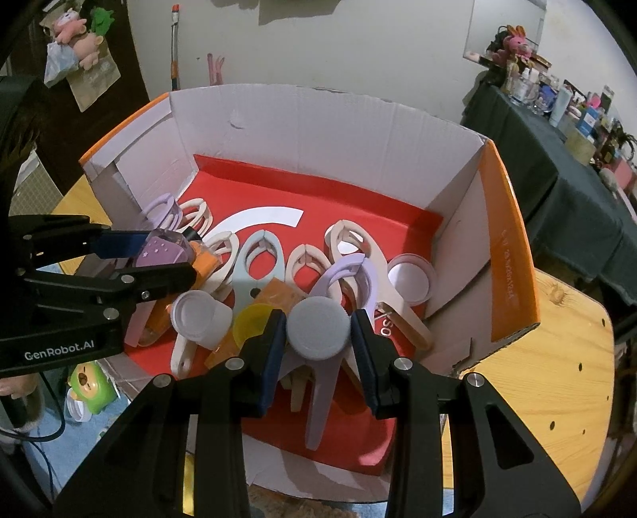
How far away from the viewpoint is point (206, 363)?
12.3cm

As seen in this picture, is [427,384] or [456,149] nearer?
[427,384]

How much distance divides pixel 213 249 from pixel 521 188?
0.569 meters

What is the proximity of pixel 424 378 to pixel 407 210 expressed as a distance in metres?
0.157

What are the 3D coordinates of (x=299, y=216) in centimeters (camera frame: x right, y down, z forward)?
(-1.5, -3.4, 21.9)

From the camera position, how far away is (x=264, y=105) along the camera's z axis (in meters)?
0.166

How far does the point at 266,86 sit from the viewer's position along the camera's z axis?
5.98 inches

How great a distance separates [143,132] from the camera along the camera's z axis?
0.530 ft

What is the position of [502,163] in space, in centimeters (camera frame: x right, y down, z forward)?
(10.4, -5.0, 10.2)

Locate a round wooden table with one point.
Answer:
(557, 378)

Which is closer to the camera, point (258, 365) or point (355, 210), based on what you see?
point (258, 365)

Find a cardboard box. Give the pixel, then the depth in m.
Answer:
(514, 239), 0.077 m

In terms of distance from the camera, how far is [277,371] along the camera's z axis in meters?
0.087

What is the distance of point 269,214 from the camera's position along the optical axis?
21.9cm

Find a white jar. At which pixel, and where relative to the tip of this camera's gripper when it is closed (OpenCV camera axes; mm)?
(201, 316), offset (-68, 0, 0)

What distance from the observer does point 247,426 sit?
0.120 m

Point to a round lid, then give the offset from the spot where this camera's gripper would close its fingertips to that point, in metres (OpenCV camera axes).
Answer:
(410, 279), offset (0.072, -0.017, 0.051)

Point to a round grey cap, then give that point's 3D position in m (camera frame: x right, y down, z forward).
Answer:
[319,332], at (0.001, 0.037, 0.111)

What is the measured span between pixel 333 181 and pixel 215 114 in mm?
124

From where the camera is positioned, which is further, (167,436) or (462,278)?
(462,278)

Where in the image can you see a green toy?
(90,384)

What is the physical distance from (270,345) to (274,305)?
0.053m

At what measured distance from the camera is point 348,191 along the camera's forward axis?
8.14 inches
